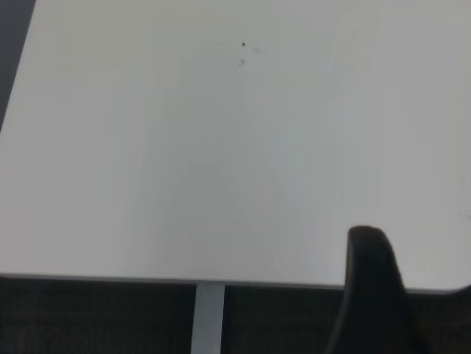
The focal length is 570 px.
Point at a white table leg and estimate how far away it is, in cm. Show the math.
Position in the image: (208, 317)
Endpoints: (194, 318), (222, 320)
Span in pixels = √((222 − 194)² + (320 − 318)²) = 28 px
Real span ≈ 6.5 cm
Distance = focal length × real span / span in pixels = 570 × 6.5 / 28 = 132.3 cm
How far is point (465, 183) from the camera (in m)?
0.519
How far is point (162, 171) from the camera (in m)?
0.526
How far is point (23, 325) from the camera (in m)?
1.314
